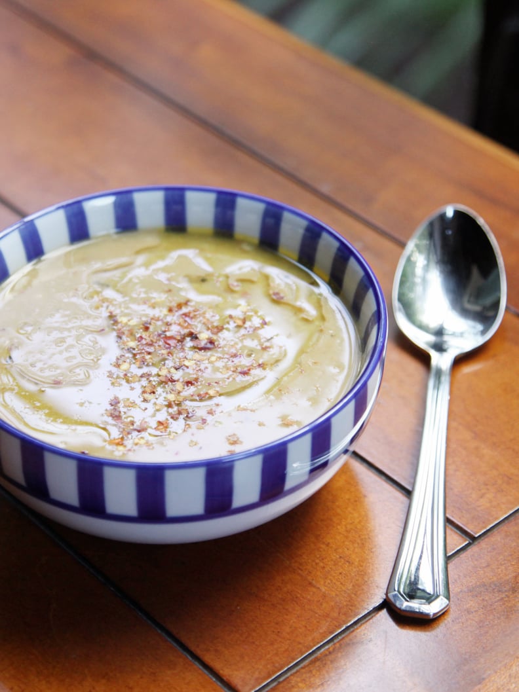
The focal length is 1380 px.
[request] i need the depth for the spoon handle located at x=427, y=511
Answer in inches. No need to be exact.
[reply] ~17 in
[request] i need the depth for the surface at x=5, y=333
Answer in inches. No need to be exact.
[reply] ~18 in
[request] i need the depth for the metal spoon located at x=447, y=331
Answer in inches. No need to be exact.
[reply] ~20 in
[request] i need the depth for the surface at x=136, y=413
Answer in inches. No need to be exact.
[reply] ~17 in
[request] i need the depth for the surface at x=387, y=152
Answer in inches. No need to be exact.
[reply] ~24 in
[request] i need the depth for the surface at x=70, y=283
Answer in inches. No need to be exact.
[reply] ~19 in
